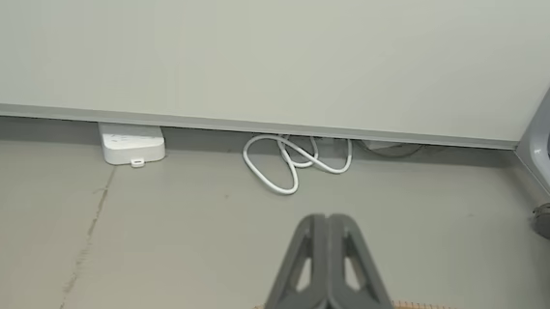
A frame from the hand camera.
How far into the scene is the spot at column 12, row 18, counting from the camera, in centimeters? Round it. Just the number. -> 68
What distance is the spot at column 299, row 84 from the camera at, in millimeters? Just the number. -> 754
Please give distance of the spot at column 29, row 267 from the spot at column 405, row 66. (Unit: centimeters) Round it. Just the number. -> 60
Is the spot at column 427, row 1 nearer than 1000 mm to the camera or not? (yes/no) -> yes
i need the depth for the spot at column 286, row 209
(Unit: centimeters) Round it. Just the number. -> 75
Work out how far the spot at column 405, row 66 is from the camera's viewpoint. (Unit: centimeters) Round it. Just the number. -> 74
